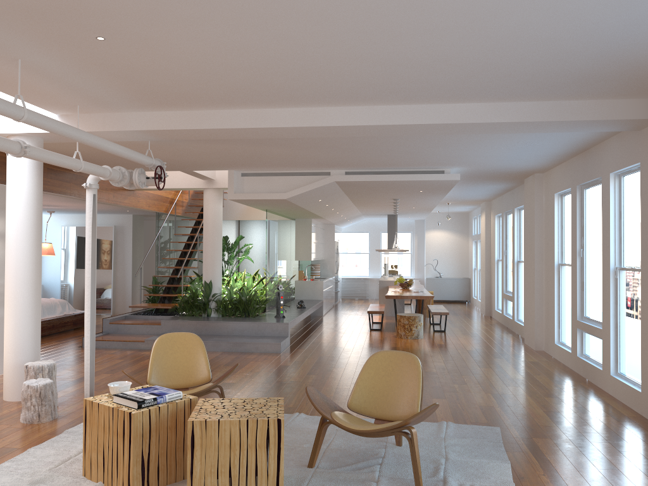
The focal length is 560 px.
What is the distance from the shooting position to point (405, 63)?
3.91 metres

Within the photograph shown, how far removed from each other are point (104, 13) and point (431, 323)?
963 cm

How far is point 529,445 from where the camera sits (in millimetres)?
4333

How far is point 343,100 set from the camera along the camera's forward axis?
15.9 feet

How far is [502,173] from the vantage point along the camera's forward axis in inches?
340

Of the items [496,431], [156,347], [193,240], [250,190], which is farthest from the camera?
[193,240]

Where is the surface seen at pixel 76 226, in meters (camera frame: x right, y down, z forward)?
(-5.86, -0.40, 13.27)

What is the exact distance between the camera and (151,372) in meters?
4.83

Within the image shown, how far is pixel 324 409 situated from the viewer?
380cm

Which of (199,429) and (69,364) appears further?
(69,364)

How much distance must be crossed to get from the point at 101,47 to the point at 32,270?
2.90m

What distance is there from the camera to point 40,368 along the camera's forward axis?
5.23 m

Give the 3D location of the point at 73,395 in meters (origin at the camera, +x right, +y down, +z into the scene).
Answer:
(-2.58, 1.56, 5.76)

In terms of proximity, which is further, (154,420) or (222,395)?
(222,395)

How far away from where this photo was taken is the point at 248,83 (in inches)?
173

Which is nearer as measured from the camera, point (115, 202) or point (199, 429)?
point (199, 429)

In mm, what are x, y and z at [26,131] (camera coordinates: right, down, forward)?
(-2890, -1080, 5458)

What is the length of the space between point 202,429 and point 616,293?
467cm

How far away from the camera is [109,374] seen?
6.71 meters

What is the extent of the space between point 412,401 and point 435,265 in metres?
13.6

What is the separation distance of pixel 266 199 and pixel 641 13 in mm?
5918

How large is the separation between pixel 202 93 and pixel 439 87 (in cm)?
194

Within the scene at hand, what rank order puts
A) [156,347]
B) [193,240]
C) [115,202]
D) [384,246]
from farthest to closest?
1. [384,246]
2. [193,240]
3. [115,202]
4. [156,347]
